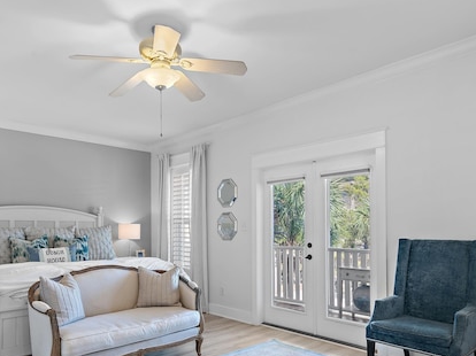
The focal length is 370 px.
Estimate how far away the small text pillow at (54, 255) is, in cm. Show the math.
Endpoints: (39, 255), (69, 254)
True size: about 35.7 cm
Size in pixels = sqrt((69 - 39)^2 + (255 - 254)^2) = 30 px
Distance = focal length * true size / size in pixels = 370 * 35.7 / 30 = 440.3 cm
